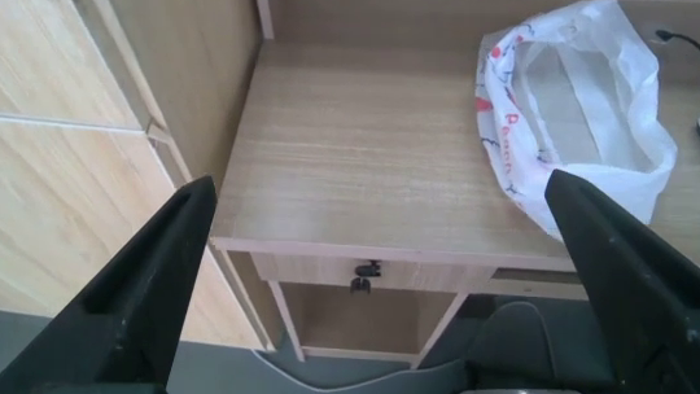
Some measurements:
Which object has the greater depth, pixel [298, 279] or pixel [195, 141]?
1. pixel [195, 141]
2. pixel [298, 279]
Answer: 2.
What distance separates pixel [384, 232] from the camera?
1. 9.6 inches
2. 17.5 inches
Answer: 2.
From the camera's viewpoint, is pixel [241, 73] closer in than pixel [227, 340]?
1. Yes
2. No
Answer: 1.
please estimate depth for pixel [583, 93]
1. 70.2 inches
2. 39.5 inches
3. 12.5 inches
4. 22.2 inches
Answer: 4.
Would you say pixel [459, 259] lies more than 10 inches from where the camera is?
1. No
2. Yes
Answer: 2.
